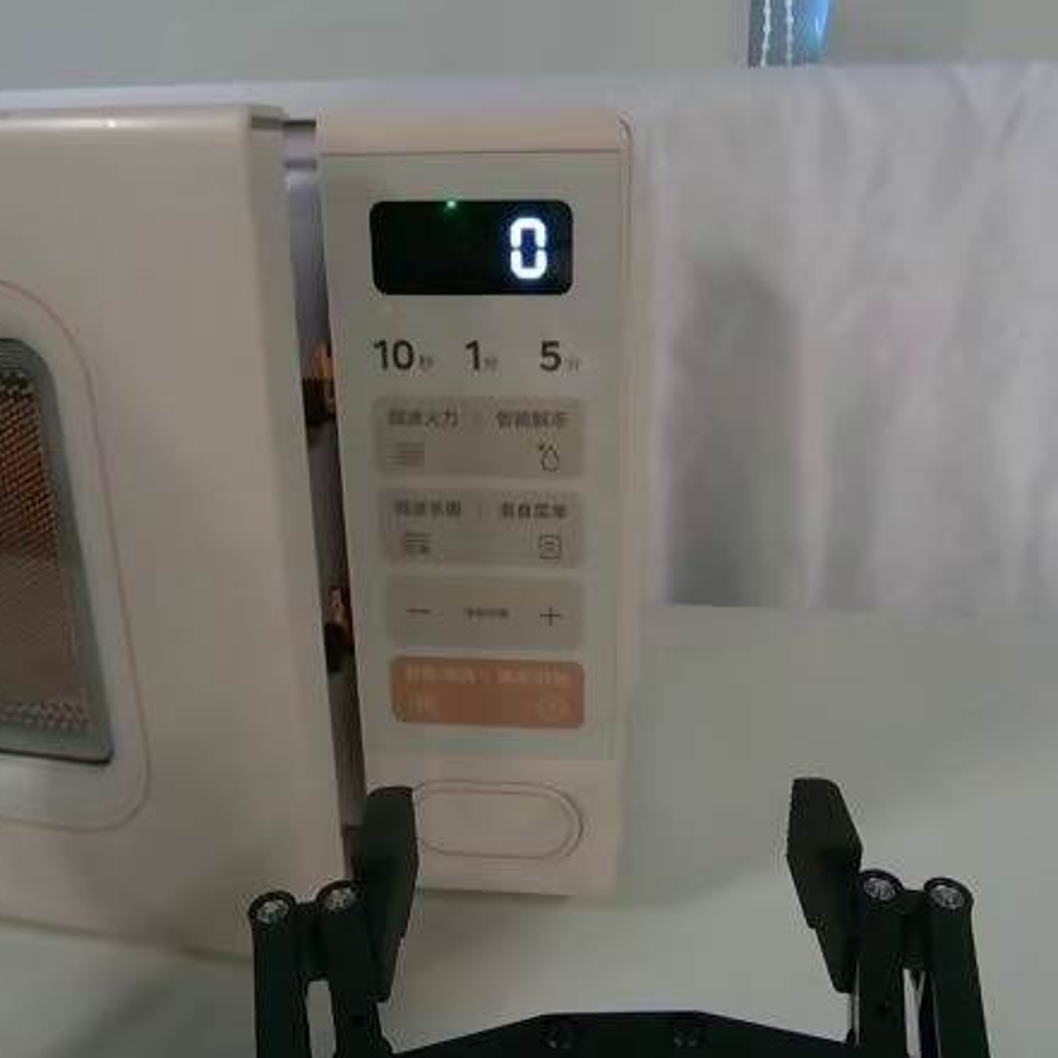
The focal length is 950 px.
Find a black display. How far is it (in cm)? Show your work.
Pixel: (433, 245)
Edges: (373, 247), (569, 247)
Apparent span = 569 - 373 = 196 px
True span ≈ 5.2 cm
Distance = focal length · true span / apparent span = 950 · 5.2 / 196 = 25.2 cm
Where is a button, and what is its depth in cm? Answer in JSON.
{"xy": [466, 816], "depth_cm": 30.2}
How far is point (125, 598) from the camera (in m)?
0.208
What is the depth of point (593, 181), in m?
0.239
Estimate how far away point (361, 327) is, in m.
0.255
